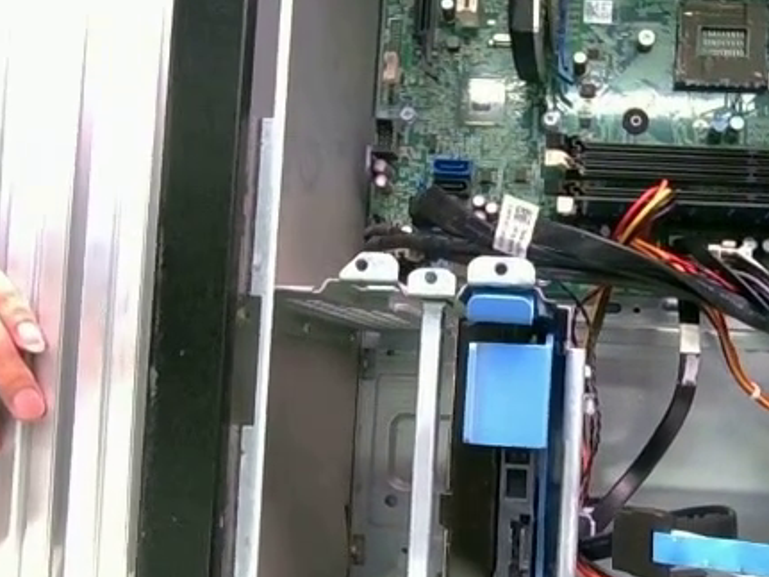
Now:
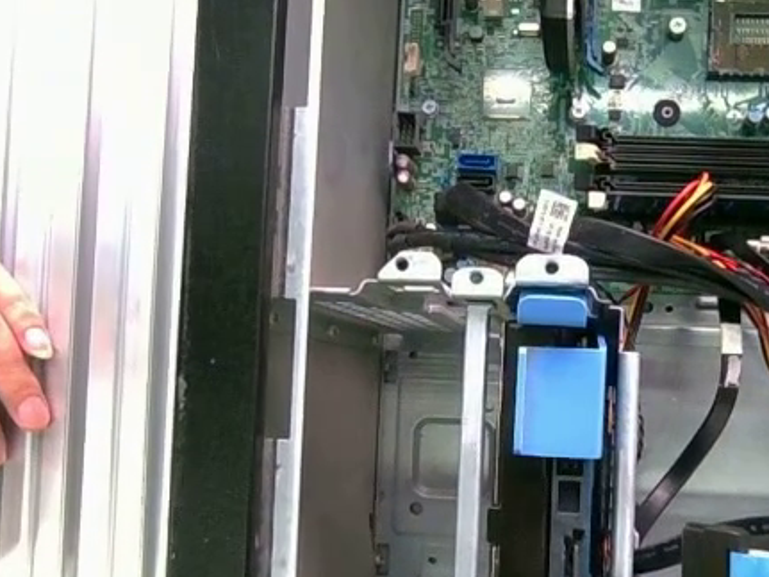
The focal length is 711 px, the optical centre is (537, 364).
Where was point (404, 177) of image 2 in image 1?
[381, 181]
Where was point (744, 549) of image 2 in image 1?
[667, 529]
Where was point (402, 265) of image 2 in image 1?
[361, 265]
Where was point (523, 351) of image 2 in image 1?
[473, 346]
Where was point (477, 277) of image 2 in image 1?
[431, 277]
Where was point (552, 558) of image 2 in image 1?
[499, 541]
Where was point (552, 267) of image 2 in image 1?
[501, 268]
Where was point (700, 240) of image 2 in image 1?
[664, 244]
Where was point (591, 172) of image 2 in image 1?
[561, 177]
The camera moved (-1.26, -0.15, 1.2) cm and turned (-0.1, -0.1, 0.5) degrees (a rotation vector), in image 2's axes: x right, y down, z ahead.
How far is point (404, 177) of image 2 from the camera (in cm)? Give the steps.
In image 1: (381, 181)
Lens distortion: small
Without the rotation = (381, 181) rotated by (0.1, 0.1, -0.5) degrees = (381, 181)
Shift in x = 381 - 404 = -23 px
Pixels from centre = 381 - 537 = -156 px
Depth = (focal length · move right - pixels from centre · move ahead) / shift = (711 · (-1.26) - (-156) · 1.2) / (-23) = (-895.86 - (-187.2)) / (-23) = -708.66 / (-23) = 30.8 cm
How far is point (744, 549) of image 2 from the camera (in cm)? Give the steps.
In image 1: (667, 529)
Lens distortion: small
Without the rotation = (667, 529) rotated by (0.1, 0.1, -0.5) degrees = (670, 527)
Shift in x = 670 - 744 = -74 px
Pixels from centre = 670 - 537 = 133 px
Depth = (focal length · move right - pixels from centre · move ahead) / shift = (711 · (-1.26) - 133 · 1.2) / (-74) = (-895.86 - 159.6) / (-74) = -1055.46 / (-74) = 14.3 cm
